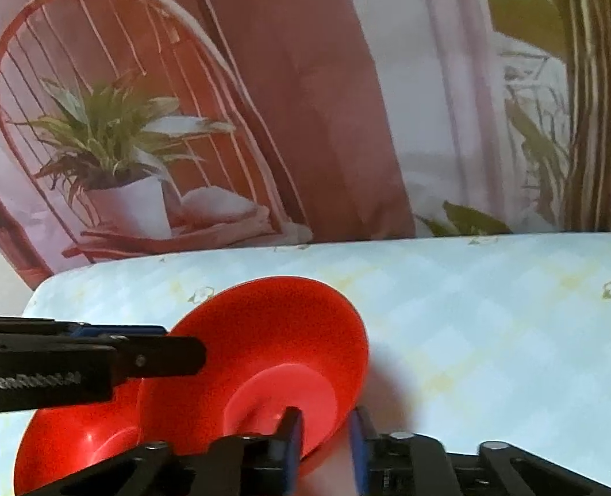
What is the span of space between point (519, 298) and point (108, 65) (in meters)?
0.41

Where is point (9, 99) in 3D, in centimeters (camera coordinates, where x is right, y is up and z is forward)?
(-38.5, 21.1, 44.2)

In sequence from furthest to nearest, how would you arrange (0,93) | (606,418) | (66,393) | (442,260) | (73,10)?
1. (0,93)
2. (73,10)
3. (442,260)
4. (606,418)
5. (66,393)

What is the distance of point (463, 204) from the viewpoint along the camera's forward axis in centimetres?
35.9

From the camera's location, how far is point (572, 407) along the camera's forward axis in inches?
6.80

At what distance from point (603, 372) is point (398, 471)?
167 mm

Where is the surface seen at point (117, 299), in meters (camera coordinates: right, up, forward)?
(-0.189, -0.046, 0.401)

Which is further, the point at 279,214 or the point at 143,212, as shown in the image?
the point at 143,212

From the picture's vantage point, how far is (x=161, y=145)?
42.5 centimetres

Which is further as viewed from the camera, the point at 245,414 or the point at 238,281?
the point at 238,281

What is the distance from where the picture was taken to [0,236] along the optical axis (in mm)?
697

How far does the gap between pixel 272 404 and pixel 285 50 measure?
0.26 metres

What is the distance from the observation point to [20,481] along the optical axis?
0.19 m

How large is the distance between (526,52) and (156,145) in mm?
355

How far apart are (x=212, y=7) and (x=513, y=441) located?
362 millimetres

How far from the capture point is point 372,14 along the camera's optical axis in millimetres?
275

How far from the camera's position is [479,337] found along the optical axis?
0.23 m

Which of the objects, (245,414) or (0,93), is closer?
(245,414)

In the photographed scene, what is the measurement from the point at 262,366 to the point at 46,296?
16.39 inches

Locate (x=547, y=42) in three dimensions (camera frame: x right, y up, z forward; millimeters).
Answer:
(161, 149, 237)

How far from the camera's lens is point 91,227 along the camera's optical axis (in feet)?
1.90

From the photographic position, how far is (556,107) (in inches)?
10.38

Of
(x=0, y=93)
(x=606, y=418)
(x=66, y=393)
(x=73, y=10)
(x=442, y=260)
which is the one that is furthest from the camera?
(x=0, y=93)
